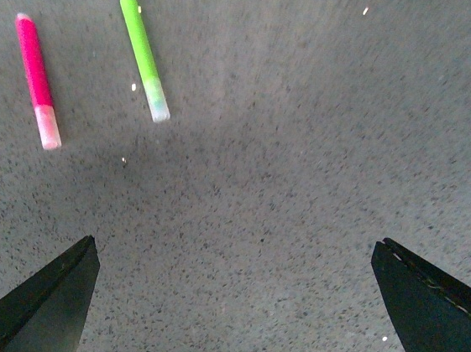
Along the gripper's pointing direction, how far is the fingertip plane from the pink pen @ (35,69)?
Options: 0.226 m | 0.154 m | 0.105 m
0.226 m
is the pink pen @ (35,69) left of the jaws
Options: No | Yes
Yes
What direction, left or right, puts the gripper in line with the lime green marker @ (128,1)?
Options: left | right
left
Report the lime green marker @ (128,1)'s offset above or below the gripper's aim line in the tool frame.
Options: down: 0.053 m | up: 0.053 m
up: 0.053 m
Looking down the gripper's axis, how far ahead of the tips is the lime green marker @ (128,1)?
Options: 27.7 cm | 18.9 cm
27.7 cm
